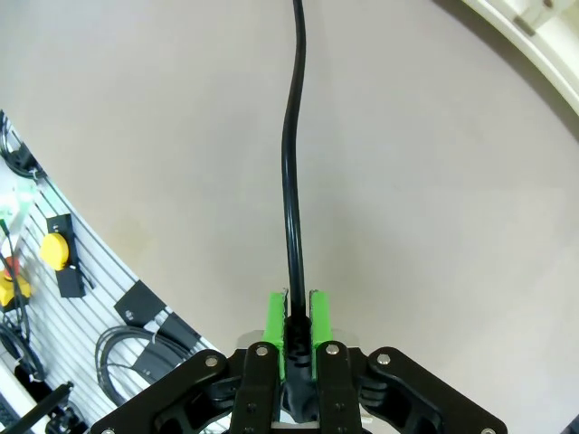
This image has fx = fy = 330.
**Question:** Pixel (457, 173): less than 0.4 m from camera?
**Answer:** Yes

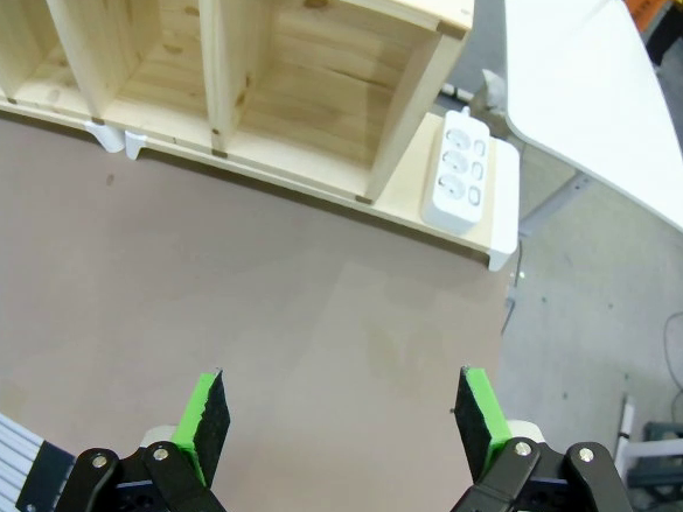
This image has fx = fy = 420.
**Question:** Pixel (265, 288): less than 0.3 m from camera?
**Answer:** No

